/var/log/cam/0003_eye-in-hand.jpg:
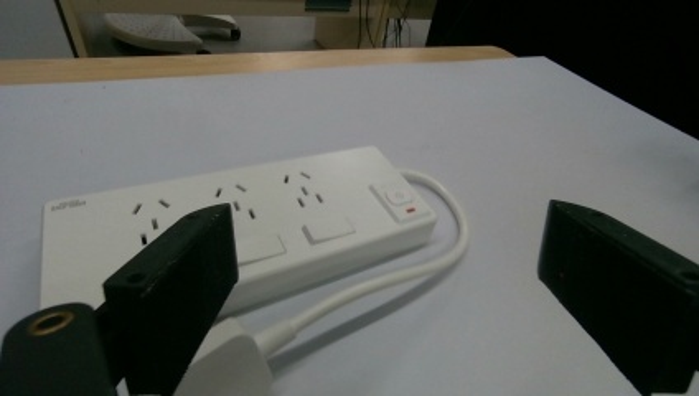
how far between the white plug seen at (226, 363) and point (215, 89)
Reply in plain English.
Straight line: 28.5 cm.

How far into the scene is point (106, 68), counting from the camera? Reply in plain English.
About 38.2 cm from the camera.

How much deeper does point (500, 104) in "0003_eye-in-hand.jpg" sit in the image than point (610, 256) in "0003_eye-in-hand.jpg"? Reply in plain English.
The gap is 38.4 cm.

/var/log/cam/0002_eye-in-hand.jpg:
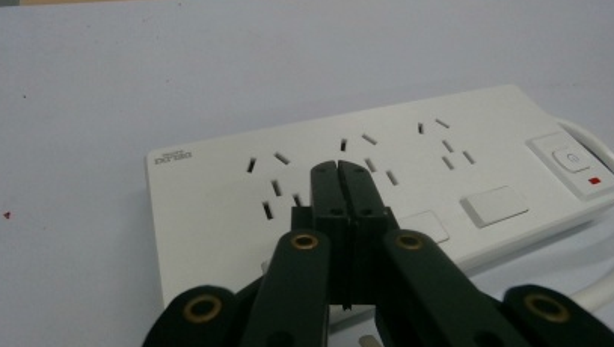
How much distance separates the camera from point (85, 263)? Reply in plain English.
Looks like 13.3 cm.

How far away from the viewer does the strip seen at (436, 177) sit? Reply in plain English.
Approximately 15.0 cm.

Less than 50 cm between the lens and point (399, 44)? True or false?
True

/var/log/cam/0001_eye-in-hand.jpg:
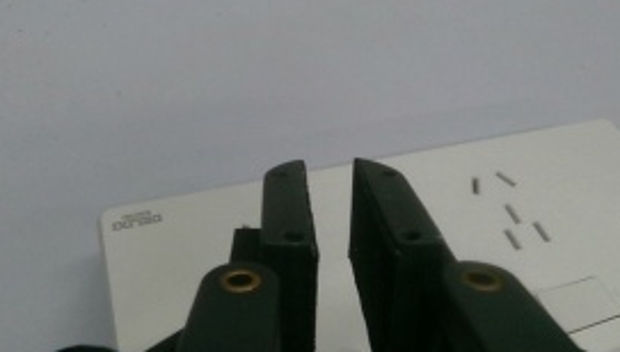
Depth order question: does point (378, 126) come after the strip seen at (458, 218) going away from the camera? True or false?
True

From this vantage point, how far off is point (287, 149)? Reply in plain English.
Point (287, 149) sits about 21.4 cm away.

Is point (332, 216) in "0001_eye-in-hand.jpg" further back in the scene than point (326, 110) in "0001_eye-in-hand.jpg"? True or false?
False

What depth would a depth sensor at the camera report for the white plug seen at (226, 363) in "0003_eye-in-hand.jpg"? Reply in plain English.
I'd say 14.2 cm.

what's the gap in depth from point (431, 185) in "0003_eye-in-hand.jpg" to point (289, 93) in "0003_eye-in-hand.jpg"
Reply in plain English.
Around 7.9 cm, I think.

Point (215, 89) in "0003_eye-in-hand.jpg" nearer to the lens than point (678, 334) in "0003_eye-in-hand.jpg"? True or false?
False

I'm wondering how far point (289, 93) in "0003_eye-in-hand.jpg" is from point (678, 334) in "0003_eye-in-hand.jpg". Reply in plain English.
Estimated: 36.2 cm.

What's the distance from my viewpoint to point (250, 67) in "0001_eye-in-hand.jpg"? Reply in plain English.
I'd say 24.2 cm.

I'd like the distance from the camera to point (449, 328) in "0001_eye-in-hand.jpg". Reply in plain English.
About 7.0 cm from the camera.

